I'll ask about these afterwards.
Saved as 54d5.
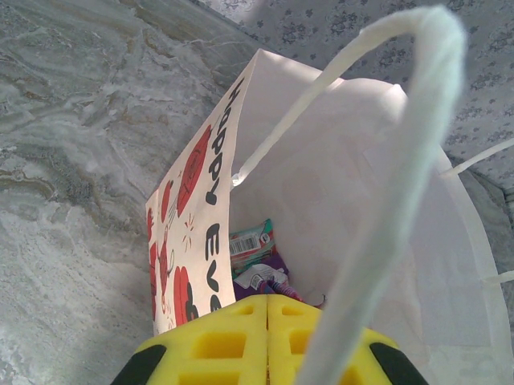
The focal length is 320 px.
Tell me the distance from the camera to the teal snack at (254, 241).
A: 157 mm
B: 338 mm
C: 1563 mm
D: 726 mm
B
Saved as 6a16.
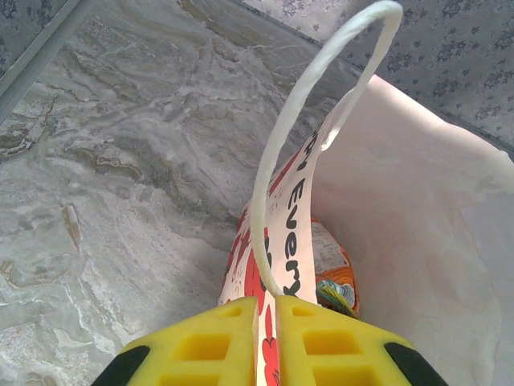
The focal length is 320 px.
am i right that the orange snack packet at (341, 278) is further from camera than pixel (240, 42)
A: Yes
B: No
B
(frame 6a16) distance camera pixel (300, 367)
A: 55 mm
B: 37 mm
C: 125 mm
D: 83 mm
A
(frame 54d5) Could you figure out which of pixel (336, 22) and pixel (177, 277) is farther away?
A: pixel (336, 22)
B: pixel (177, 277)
A
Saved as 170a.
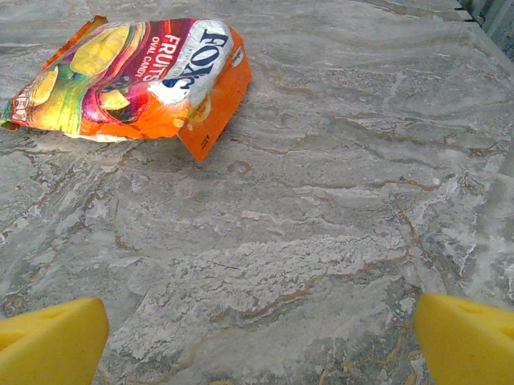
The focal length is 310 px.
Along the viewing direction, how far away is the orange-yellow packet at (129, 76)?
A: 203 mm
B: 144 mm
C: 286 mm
A
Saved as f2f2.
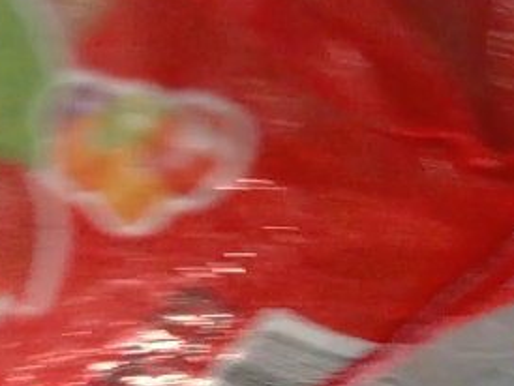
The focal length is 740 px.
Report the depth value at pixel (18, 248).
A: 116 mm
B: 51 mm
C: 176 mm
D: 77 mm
A
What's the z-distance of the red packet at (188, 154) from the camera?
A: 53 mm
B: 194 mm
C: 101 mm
C
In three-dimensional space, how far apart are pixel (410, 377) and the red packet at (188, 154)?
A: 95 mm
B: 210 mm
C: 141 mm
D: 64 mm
A
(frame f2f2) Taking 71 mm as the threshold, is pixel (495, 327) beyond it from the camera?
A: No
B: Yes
B
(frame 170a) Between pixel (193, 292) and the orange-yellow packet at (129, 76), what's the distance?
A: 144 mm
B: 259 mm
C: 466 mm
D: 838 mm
A
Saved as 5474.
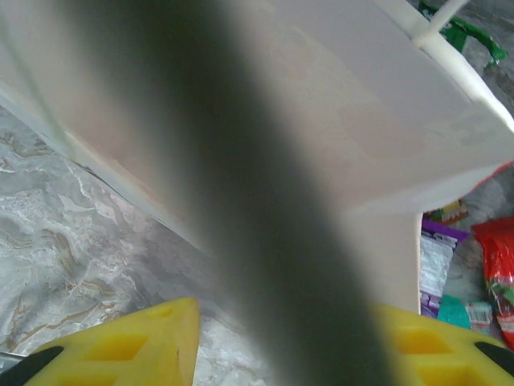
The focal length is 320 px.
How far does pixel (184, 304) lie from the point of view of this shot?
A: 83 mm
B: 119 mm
A
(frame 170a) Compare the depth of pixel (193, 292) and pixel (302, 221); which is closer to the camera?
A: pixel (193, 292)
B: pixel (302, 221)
A
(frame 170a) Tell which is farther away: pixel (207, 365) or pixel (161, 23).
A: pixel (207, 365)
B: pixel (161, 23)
B
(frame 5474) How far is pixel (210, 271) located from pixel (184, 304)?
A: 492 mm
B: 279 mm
B
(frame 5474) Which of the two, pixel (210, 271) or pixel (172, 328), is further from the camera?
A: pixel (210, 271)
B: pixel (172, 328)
A
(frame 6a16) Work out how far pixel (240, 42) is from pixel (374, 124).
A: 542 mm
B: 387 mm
B
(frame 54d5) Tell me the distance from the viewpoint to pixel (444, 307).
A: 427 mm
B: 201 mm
B
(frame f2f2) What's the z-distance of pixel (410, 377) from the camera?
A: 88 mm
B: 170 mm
B
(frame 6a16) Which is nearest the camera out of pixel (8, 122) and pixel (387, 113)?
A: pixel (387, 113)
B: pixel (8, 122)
A
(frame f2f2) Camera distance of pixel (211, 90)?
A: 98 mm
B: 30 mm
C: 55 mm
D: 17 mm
A
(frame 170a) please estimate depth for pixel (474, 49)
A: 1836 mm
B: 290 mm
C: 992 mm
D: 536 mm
B
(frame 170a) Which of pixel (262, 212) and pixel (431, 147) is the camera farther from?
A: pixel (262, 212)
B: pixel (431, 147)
B
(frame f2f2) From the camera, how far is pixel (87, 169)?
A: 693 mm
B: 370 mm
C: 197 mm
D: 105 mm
D
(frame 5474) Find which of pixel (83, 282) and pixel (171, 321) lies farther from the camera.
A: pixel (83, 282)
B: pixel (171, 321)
A
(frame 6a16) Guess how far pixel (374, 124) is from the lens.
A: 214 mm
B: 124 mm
A
